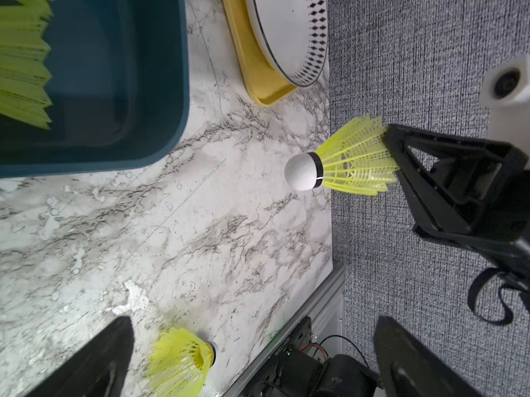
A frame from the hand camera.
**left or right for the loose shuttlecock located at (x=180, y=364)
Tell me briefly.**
From what I can see, left.

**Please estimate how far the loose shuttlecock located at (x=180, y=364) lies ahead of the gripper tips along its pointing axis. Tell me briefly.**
Something like 9.4cm.

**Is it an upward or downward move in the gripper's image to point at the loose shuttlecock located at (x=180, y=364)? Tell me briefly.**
Go down.

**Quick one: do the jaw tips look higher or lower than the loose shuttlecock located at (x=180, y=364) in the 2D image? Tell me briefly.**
In the 2D image, the jaw tips appear higher than the loose shuttlecock located at (x=180, y=364).

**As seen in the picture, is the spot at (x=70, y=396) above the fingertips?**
No.

